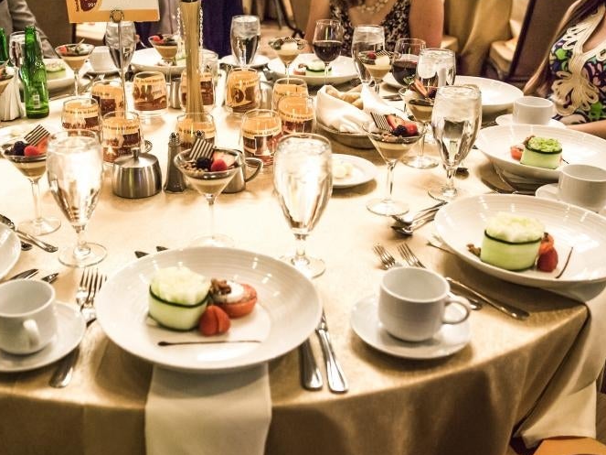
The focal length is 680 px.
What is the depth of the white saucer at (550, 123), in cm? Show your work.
Opposite edges: (494, 120), (564, 123)
Real span: about 18.6 cm
Span in the image = sqrt((564 - 494)^2 + (123 - 120)^2) = 70 px
Distance from the camera = focal length * real span / span in the image = 680 * 18.6 / 70 = 180.7 cm
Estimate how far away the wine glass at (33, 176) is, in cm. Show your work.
Opposite edges: (21, 141), (41, 236)
Real span: about 19.0 cm
Span in the image = sqrt((41 - 21)^2 + (236 - 141)^2) = 97 px
Distance from the camera = focal length * real span / span in the image = 680 * 19.0 / 97 = 133.2 cm
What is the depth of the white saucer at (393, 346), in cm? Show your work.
Opposite edges: (350, 316), (468, 344)
Real span: about 17.3 cm
Span in the image = sqrt((468 - 350)^2 + (344 - 316)^2) = 121 px
Distance from the camera = focal length * real span / span in the image = 680 * 17.3 / 121 = 97.2 cm
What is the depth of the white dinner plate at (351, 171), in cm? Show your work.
Opposite edges: (331, 171), (376, 171)
Real span: about 10.1 cm
Span in the image = 376 - 331 = 45 px
Distance from the camera = focal length * real span / span in the image = 680 * 10.1 / 45 = 152.6 cm
